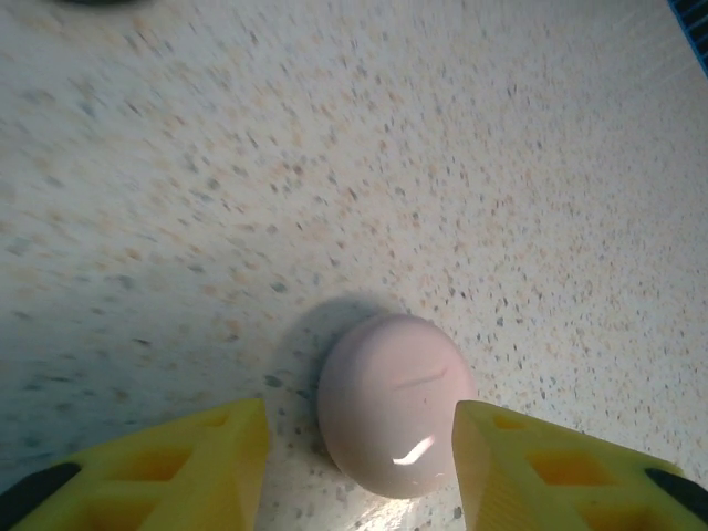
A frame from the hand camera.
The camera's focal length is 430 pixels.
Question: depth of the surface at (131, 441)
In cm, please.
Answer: 7.0 cm.

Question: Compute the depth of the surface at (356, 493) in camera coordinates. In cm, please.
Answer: 11.9 cm.

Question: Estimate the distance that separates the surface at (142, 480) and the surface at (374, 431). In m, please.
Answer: 0.055 m.

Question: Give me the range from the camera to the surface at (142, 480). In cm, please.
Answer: 6.7 cm.

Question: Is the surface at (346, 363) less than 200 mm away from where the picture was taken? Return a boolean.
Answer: True

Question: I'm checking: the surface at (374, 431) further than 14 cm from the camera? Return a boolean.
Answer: False

